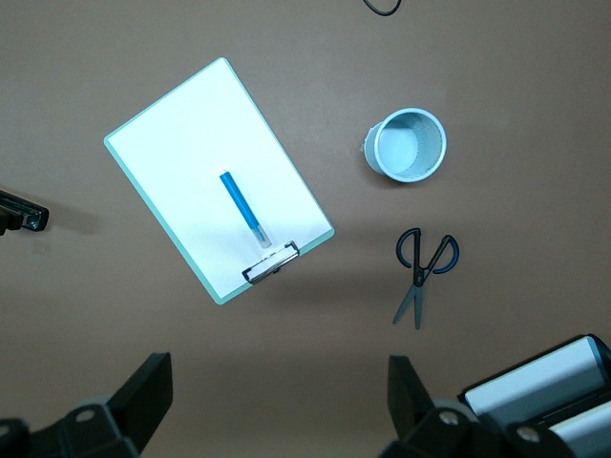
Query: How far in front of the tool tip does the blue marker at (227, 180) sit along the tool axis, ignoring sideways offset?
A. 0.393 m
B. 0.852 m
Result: A
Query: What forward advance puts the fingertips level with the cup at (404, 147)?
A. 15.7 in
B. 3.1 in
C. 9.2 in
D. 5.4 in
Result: A
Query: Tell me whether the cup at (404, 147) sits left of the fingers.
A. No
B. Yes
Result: A
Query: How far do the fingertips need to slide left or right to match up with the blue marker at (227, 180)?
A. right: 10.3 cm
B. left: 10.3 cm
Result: B
